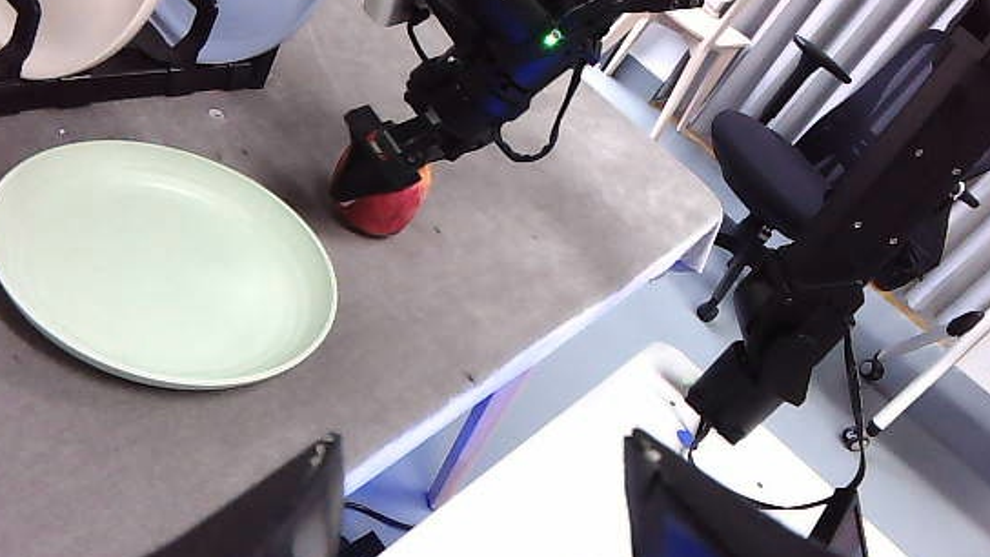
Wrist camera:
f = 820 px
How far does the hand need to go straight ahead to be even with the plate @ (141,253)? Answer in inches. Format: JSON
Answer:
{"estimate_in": 14.7}
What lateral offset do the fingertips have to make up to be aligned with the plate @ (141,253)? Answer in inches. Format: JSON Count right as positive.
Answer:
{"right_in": -8.2}
